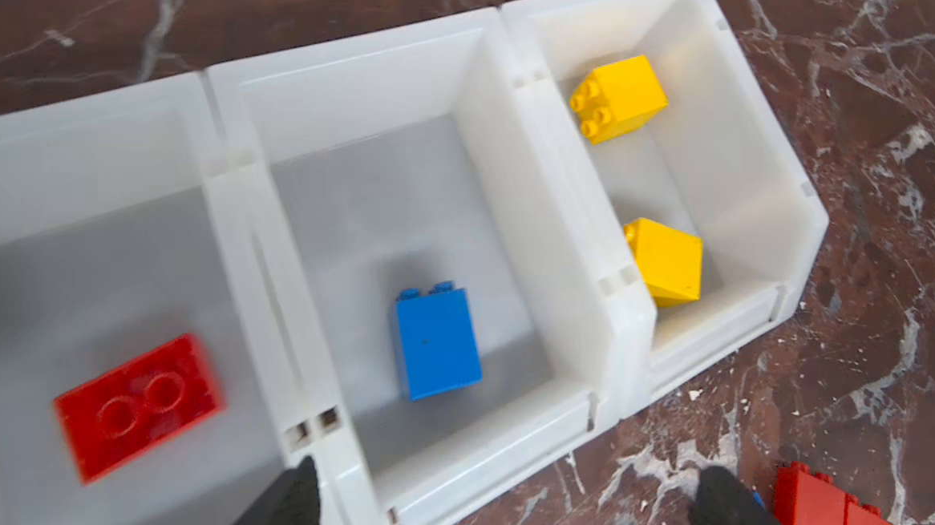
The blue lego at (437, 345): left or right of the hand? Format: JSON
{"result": "left"}
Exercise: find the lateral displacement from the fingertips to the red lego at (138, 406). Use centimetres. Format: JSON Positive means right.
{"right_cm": -13.8}
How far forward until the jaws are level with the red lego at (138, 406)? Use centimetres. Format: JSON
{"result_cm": 8.5}
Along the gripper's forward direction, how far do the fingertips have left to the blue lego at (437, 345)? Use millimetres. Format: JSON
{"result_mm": 116}
